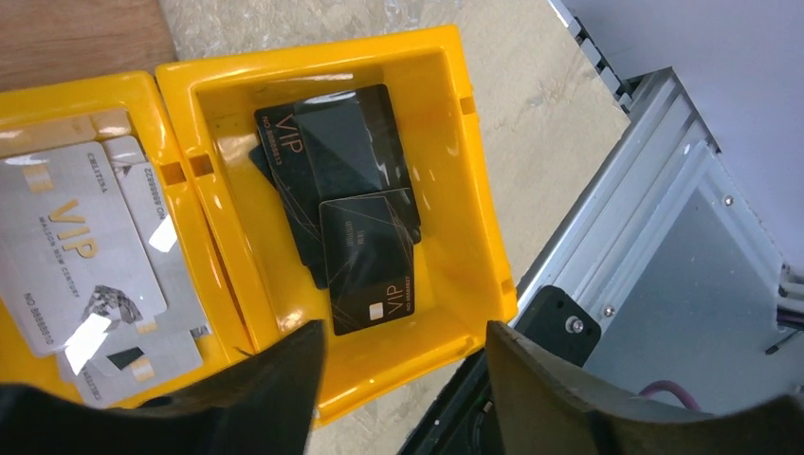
Check whether the white credit card @ x=76, y=274 sits less than 9.1 cm away from the jaw tips. no
2.1 cm forward along the gripper axis — would that still leave it short of the white VIP card @ x=155, y=362? no
The white VIP card @ x=155, y=362, left or right of the fingertips, and how much? 12.5 cm left
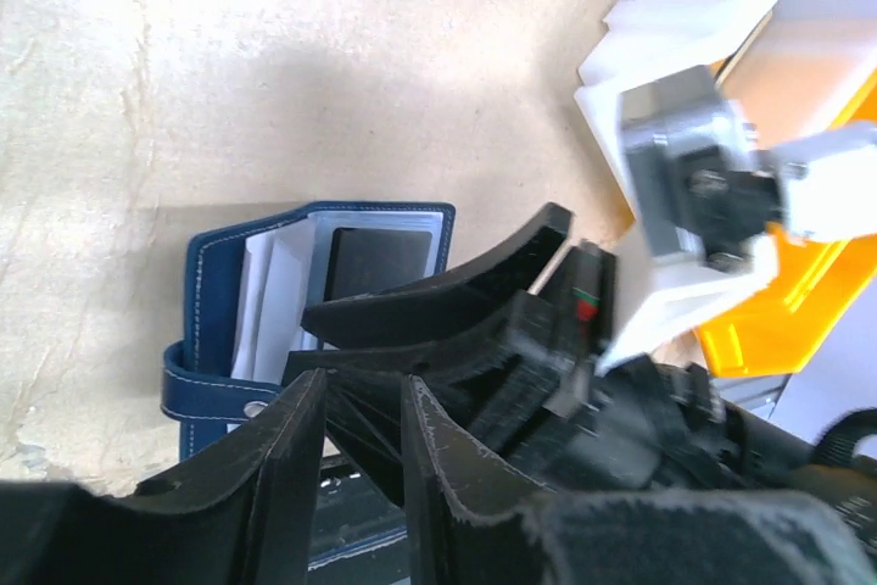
Check whether the navy-blue folding card holder @ x=338, y=249 sits less than 14 cm away from the jaw tips. yes
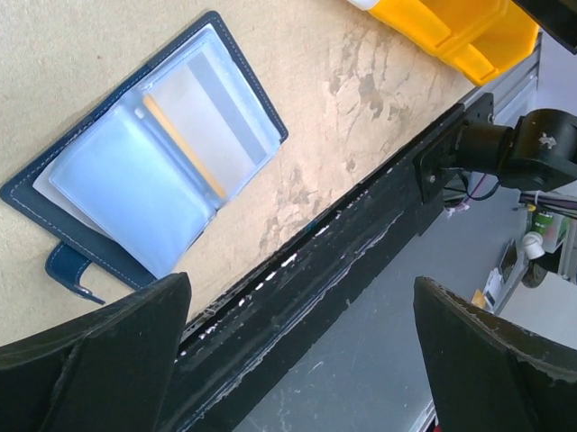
Check whether the card holder @ x=124, y=189 sits less than 7.5 cm away from the jaw tips. no
